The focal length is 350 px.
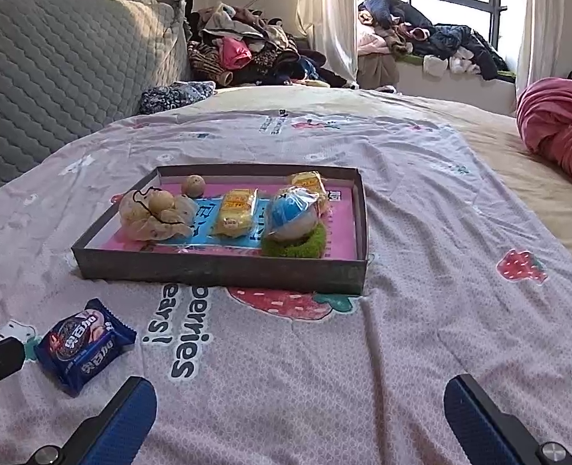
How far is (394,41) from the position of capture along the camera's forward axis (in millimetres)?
2397

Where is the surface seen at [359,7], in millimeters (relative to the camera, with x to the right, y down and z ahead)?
(581, -1925, 2477)

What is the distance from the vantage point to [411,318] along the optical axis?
26.3cm

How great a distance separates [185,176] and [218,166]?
0.058 meters

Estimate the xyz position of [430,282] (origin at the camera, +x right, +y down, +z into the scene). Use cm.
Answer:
(13.4, 4.4, 30.3)

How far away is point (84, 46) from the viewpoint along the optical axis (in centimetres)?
91.3

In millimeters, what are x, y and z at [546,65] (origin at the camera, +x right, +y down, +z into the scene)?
(2105, -1492, 2075)

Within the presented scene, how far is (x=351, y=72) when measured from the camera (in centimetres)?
234.0

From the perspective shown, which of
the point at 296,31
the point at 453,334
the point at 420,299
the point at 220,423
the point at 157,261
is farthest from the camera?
the point at 296,31

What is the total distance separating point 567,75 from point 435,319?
3.350 metres

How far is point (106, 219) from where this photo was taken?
396 millimetres

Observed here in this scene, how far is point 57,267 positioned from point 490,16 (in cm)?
392.4

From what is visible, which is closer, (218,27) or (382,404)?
(382,404)

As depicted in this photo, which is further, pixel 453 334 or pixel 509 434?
pixel 453 334

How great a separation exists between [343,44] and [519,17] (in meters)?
1.564

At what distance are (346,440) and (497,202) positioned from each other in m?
0.443

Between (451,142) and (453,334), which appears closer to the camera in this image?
(453,334)

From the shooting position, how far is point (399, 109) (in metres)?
1.147

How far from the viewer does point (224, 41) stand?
1.728 metres

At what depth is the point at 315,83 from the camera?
6.218 ft

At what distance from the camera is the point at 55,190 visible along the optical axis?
53.7cm

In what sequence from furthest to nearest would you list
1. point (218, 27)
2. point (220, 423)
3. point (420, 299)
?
point (218, 27), point (420, 299), point (220, 423)

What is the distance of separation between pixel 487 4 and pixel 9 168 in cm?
388.5
